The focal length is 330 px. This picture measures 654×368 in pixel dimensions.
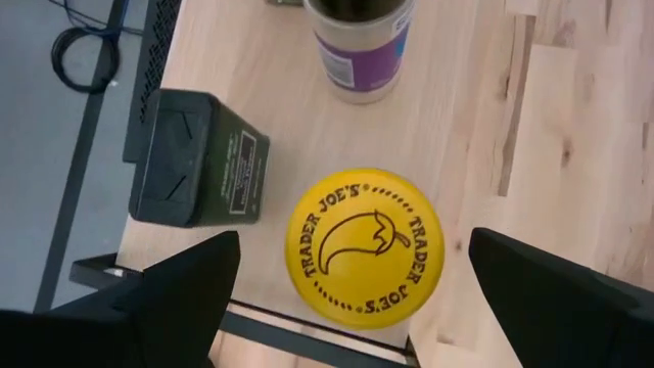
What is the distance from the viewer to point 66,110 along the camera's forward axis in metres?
1.34

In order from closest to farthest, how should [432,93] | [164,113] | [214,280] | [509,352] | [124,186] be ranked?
[214,280], [164,113], [432,93], [509,352], [124,186]

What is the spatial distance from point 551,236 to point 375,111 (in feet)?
0.81

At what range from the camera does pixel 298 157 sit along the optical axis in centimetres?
21.2

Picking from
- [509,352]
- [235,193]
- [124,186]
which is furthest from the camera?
[124,186]

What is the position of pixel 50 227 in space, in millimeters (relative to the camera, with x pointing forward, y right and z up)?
(1300, -1111, -160)

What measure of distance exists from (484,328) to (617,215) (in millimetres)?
172

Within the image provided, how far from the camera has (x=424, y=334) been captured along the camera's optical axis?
332 mm

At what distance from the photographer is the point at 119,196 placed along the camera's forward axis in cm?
128.1

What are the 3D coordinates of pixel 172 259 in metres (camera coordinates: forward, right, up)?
(0.082, -0.039, -0.018)

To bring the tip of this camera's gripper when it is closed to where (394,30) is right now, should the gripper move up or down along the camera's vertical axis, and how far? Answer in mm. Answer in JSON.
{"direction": "up", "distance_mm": 83}

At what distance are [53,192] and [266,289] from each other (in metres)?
1.54

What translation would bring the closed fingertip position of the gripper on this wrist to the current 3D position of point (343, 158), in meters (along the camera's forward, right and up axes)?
(0.100, -0.001, 0.037)

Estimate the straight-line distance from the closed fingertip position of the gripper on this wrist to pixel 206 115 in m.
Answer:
0.08

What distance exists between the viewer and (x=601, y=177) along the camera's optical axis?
12.87 inches

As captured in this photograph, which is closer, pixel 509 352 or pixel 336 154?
pixel 336 154

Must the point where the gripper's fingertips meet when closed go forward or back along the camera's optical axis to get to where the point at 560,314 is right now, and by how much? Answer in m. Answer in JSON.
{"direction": "back", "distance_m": 0.038}

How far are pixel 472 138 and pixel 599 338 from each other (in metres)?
0.31

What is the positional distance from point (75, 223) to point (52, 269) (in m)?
0.20

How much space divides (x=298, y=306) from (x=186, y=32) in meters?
0.20

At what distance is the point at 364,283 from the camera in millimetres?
94

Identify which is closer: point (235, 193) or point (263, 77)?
point (235, 193)

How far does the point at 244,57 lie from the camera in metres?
0.22

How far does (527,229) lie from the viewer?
1.084 ft

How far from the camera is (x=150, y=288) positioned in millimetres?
66

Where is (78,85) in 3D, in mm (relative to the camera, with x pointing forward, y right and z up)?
(1334, -1027, 416)

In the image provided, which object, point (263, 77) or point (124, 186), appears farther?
point (124, 186)
